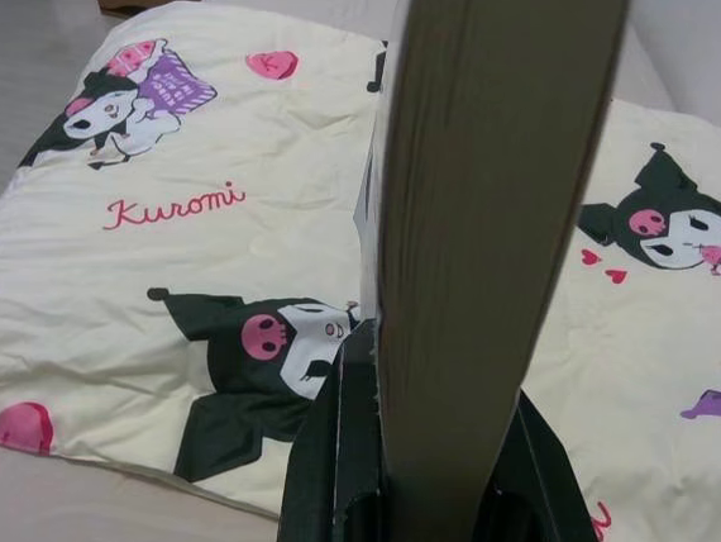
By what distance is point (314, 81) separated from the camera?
70.3 cm

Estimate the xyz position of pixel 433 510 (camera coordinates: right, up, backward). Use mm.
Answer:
(9, -31, -67)

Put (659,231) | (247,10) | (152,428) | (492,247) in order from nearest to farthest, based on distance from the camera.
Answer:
(492,247) → (152,428) → (659,231) → (247,10)

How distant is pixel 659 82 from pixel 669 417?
705 millimetres

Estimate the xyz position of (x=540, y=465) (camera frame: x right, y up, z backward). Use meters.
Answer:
(0.024, -0.025, -0.068)

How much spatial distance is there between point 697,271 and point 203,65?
0.655 metres

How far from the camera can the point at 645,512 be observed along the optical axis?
395mm

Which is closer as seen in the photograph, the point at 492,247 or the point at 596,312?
the point at 492,247

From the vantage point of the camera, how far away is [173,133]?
62.8 cm

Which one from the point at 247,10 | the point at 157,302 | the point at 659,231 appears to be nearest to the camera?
the point at 157,302

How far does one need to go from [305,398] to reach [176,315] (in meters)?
0.136

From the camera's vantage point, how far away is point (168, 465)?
1.355 ft

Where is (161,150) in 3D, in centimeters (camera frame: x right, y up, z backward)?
(-23.0, 13.9, -61.0)

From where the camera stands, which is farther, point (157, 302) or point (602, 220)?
point (602, 220)

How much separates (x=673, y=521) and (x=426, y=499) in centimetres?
42.9

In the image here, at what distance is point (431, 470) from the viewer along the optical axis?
0.210ft

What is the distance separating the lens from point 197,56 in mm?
716

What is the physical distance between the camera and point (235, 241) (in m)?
0.534

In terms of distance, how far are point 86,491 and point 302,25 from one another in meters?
0.660

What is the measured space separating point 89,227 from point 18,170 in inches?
8.04

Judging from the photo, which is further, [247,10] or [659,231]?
[247,10]

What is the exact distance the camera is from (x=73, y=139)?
0.623 m

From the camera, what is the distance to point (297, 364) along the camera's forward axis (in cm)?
45.6
